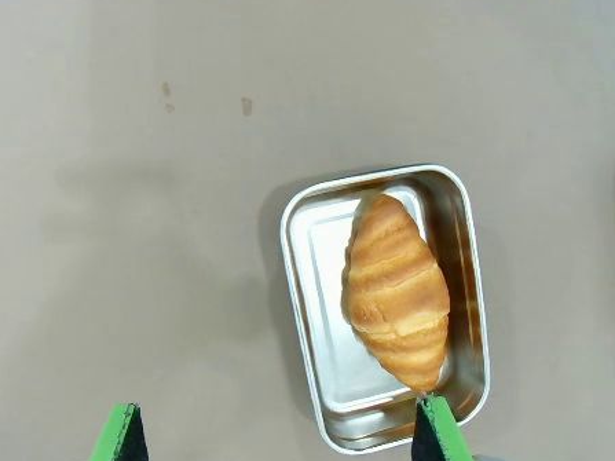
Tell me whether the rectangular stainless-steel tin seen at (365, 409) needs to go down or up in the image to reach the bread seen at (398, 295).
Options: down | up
up
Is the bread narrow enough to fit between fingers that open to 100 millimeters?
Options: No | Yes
Yes
